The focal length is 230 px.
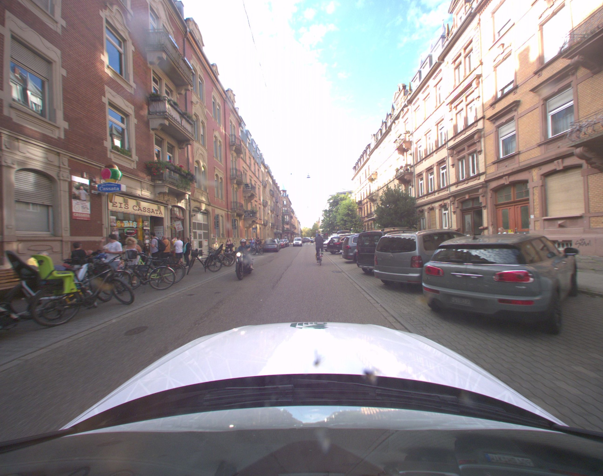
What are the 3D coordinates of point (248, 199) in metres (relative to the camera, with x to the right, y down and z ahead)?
(-7.79, -4.92, 30.58)

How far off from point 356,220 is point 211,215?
3053 cm

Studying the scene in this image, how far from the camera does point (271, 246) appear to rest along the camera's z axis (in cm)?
2609

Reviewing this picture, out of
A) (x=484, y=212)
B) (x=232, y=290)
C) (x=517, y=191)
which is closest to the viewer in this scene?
(x=232, y=290)

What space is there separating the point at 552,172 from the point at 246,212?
26.3 meters

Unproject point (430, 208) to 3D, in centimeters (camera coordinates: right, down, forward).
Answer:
(1217, -268, 2200)

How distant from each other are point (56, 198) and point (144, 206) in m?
3.83

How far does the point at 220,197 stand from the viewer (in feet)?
71.0

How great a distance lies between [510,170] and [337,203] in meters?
43.5

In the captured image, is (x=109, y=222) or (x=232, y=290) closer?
(x=232, y=290)

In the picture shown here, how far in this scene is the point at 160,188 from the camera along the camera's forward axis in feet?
39.4

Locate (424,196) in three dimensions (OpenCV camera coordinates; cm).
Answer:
(1200, -395, 2282)

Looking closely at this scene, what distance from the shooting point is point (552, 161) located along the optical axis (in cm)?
1090

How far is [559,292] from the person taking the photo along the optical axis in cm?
348

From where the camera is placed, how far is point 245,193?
2837 centimetres

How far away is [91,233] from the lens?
846cm

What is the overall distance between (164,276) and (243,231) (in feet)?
68.9

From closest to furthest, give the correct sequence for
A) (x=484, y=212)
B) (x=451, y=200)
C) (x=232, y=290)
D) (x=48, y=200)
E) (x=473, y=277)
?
(x=473, y=277)
(x=232, y=290)
(x=48, y=200)
(x=484, y=212)
(x=451, y=200)

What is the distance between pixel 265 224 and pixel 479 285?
3919cm

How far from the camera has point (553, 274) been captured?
3352 mm

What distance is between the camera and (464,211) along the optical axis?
56.9 feet

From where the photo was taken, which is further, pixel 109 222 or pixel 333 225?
pixel 333 225

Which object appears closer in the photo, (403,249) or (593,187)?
(403,249)
